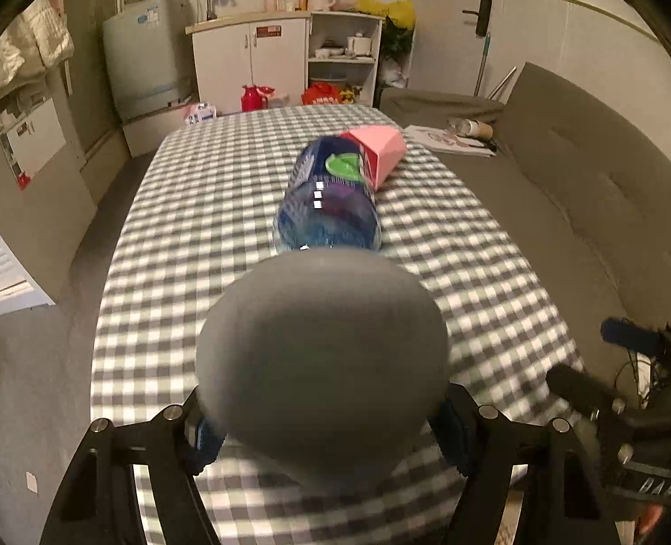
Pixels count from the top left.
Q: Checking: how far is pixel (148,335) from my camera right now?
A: 160 millimeters
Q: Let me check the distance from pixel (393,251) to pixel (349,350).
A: 166 millimeters
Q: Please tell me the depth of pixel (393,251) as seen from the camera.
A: 223 millimeters
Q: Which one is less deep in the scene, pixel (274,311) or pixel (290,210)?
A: pixel (274,311)
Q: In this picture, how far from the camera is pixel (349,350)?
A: 67 millimeters
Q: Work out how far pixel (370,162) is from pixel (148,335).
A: 226 millimeters
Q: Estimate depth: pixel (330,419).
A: 68 millimeters
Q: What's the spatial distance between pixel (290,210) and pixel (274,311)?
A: 116 millimeters
